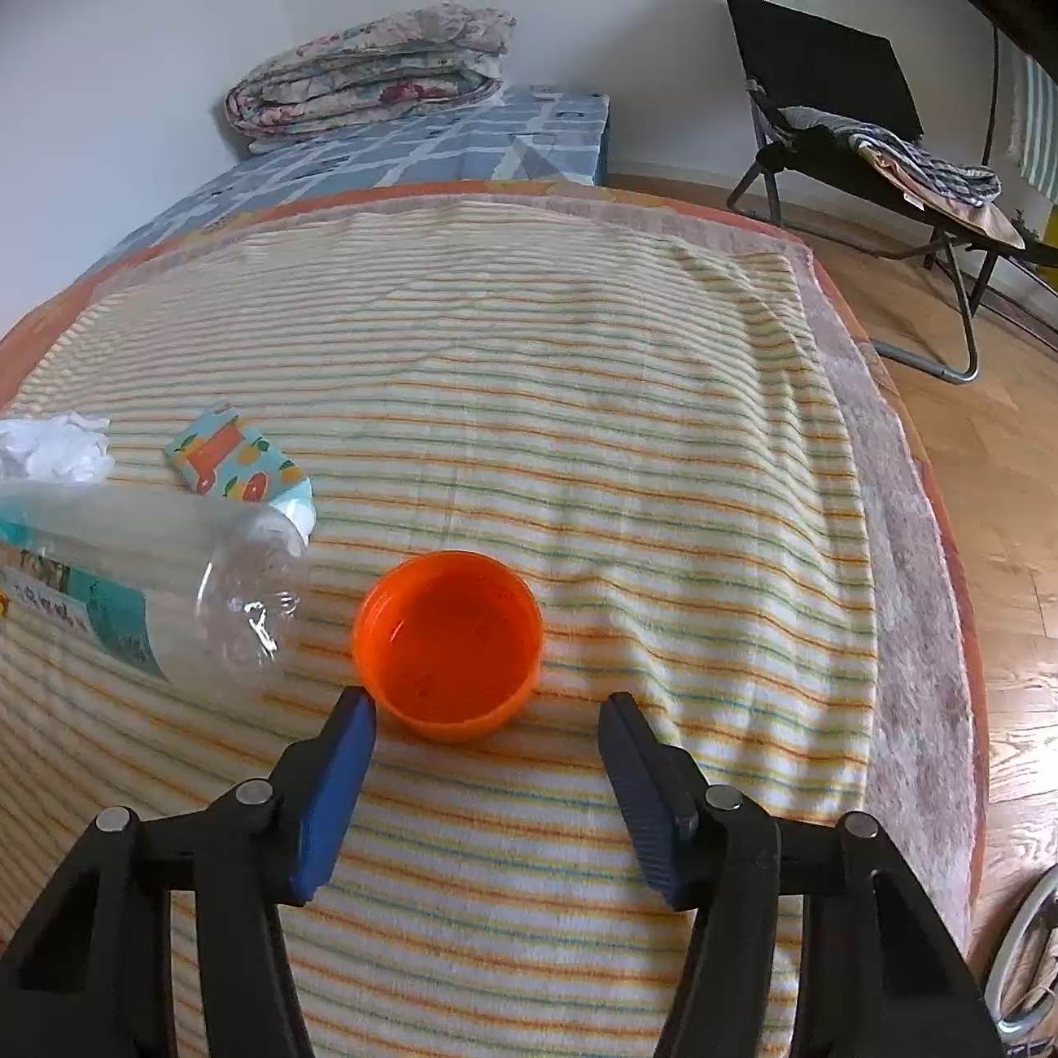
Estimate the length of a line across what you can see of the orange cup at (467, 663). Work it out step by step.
Real size ≈ 4.8 cm
Edge pixels: (393, 570), (511, 718)
Size in pixels = √((511 - 393)² + (718 - 570)²) = 189 px
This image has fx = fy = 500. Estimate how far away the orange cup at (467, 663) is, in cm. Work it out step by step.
Depth = focal length · real size / size in pixels = 500 · 4.8 / 189 = 12.7 cm
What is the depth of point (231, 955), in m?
0.04
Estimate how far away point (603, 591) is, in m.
0.14
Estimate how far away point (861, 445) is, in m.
0.17
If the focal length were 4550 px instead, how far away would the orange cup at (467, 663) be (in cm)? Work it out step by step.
Depth = focal length · real size / size in pixels = 4550 · 4.8 / 189 = 115.6 cm
